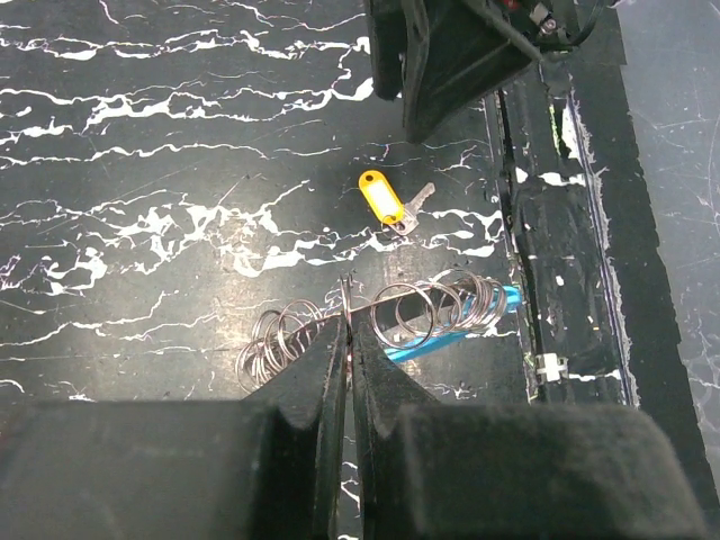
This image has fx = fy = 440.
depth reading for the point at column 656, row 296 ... 35.8 centimetres
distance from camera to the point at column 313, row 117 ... 36.3 centimetres
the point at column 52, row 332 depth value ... 30.4 centimetres
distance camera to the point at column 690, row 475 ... 32.8 centimetres
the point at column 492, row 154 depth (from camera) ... 37.4 centimetres
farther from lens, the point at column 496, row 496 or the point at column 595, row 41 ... The point at column 595, row 41
